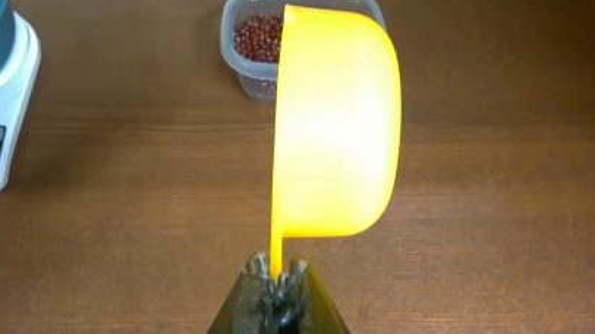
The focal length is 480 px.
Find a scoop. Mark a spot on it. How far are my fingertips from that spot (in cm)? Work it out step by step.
Where the fingertips would meet: at (283, 279), depth ≈ 9.5 cm
Scoop: at (339, 103), depth ≈ 10.3 cm
Forward = object depth − fingertip depth = 10.3 − 9.5 = 0.8 cm
Right of the fingertips ≈ 1.2 cm
Down from the fingertips ≈ -3.5 cm
Total distance = √(forward² + right² + down²) = √(0.8² + 1.2² + (-3.5)²) = 3.8 cm
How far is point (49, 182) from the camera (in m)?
0.433
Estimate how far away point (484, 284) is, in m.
0.397
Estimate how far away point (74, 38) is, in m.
0.539
